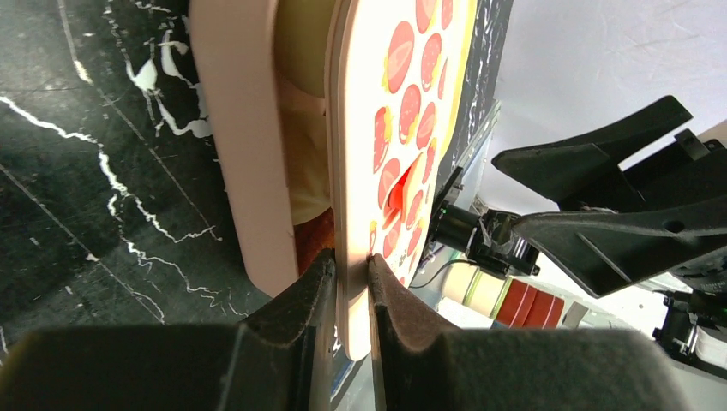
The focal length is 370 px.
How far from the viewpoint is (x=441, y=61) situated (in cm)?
14.9

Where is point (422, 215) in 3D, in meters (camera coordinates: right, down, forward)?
(0.035, 0.003, 0.196)

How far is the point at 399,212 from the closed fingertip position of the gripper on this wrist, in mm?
29

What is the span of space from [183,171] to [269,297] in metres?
0.118

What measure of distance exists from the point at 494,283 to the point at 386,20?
0.859 m

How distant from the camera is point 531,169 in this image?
0.866ft

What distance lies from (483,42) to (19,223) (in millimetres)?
497

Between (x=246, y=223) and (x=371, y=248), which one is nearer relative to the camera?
(x=371, y=248)

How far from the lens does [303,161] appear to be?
0.131 meters

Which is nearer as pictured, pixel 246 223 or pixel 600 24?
pixel 246 223

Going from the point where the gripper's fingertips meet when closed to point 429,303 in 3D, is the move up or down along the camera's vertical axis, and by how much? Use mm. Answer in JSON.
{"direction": "down", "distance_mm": 198}

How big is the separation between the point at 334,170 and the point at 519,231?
0.157m

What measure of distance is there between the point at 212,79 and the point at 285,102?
0.094ft

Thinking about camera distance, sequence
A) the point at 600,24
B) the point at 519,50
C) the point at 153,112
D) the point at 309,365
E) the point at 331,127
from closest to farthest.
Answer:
the point at 309,365
the point at 331,127
the point at 153,112
the point at 600,24
the point at 519,50

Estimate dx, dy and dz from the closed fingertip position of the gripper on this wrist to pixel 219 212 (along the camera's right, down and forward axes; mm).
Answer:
(-63, -16, 26)

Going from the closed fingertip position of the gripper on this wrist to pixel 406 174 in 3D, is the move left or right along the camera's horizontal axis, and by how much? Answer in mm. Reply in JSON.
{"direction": "right", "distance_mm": 23}

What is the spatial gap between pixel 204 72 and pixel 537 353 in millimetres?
131

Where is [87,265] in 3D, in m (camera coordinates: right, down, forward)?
(-0.095, 0.020, 0.129)

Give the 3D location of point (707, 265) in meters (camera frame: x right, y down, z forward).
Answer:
(0.233, 0.037, 0.243)

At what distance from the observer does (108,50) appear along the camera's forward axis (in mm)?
112

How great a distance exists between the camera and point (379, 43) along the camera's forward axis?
0.326 ft

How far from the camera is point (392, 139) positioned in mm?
126

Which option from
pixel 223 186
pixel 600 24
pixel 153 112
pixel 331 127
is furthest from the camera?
pixel 600 24

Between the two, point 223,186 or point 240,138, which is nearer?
point 240,138

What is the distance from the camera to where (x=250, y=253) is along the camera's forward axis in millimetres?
172

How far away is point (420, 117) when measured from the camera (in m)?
0.145

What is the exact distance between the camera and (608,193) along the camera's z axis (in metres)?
0.264
